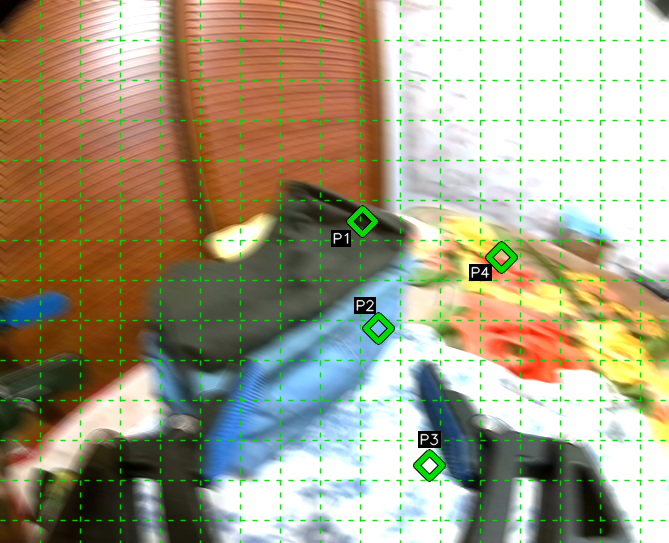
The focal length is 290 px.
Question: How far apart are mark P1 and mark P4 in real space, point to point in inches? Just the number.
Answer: 34.2

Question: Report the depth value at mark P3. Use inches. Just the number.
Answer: 8.8

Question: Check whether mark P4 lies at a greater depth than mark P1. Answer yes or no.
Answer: Yes

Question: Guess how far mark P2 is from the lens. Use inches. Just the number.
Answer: 12.1

